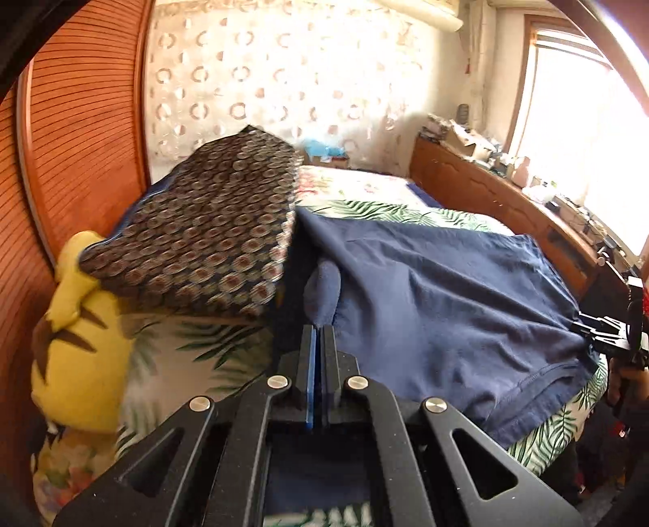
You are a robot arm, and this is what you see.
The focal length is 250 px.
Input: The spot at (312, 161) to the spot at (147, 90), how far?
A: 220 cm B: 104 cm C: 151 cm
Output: C
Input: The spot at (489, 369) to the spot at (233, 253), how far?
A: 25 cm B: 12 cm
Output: A
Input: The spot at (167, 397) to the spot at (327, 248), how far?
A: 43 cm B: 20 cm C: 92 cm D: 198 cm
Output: B
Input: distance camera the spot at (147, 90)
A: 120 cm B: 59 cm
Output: A
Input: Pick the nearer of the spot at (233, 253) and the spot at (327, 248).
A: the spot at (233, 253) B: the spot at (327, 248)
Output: A
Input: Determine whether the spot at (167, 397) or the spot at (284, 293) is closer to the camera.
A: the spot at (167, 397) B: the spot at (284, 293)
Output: A
